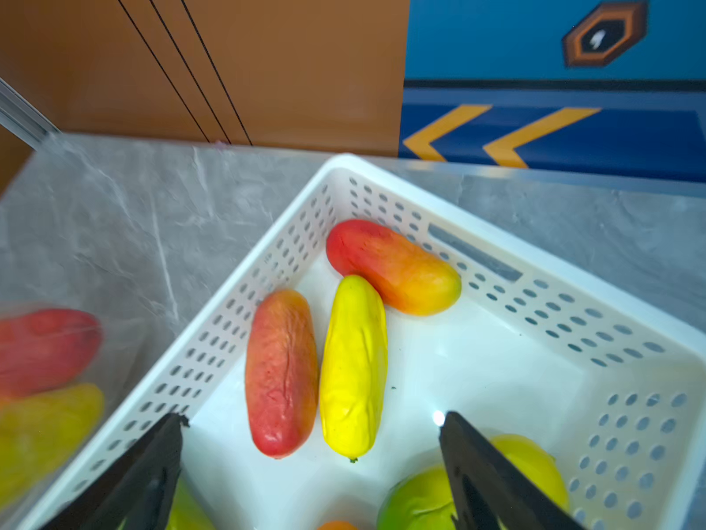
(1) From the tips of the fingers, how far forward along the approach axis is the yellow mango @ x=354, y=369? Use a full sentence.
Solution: The gripper's remaining advance to be level with the yellow mango @ x=354, y=369 is 0.093 meters.
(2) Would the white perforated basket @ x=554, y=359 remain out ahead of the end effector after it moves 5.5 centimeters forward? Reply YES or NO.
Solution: YES
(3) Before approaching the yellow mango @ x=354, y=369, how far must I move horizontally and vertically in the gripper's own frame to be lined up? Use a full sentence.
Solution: The in-plane displacement from the gripper axis to the yellow mango @ x=354, y=369 amounts to 0.029 meters to the right and 0.070 meters down.
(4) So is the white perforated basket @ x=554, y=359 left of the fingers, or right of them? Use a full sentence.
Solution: To grasp the white perforated basket @ x=554, y=359, the jaws have to slide right.
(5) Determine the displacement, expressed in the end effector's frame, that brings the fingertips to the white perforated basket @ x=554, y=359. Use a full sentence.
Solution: The fingertips will meet the white perforated basket @ x=554, y=359 after a gripper-frame move of 0.186 meters to the right, 0.079 meters down and 0.110 meters forward.
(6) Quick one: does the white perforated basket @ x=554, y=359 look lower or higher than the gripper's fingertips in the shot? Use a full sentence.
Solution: In the shot, the white perforated basket @ x=554, y=359 appears higher than the gripper's fingertips.
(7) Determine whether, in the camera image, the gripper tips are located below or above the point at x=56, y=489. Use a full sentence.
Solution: In the camera image, the gripper tips are above the point at x=56, y=489.
